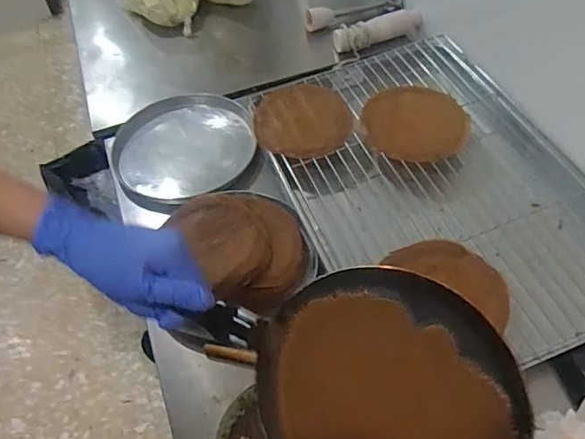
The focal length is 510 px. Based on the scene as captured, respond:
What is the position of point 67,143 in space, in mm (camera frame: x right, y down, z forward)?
(-898, -302, 2023)

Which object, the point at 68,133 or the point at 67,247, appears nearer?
the point at 67,247

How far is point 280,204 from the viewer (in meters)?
0.81

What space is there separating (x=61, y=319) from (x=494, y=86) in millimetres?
1334

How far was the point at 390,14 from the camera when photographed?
1.06 metres

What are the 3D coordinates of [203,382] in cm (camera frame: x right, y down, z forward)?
(-11.7, 21.3, 65.9)

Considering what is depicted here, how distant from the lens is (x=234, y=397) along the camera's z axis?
2.094 feet

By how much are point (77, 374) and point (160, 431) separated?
30.9cm

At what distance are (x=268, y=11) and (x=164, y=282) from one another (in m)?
0.92

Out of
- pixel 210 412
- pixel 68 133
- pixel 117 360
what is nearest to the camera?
pixel 210 412

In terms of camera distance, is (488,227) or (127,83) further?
(127,83)

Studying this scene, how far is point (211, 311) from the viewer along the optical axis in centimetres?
37.6

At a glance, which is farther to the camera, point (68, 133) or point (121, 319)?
point (68, 133)

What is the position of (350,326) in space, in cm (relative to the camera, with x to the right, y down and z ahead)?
(4.2, 7.8, 37.1)

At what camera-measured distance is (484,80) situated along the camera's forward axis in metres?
0.92

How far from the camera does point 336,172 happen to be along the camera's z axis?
832mm

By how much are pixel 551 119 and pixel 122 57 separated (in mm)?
852

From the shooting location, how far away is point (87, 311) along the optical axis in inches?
60.36

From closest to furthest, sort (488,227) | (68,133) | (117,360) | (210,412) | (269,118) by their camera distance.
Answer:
(210,412) → (488,227) → (269,118) → (117,360) → (68,133)

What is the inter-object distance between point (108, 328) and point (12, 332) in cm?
29.8

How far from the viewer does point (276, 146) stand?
2.806ft

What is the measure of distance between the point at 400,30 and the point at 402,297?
87.7 cm

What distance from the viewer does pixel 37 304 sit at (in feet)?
5.10
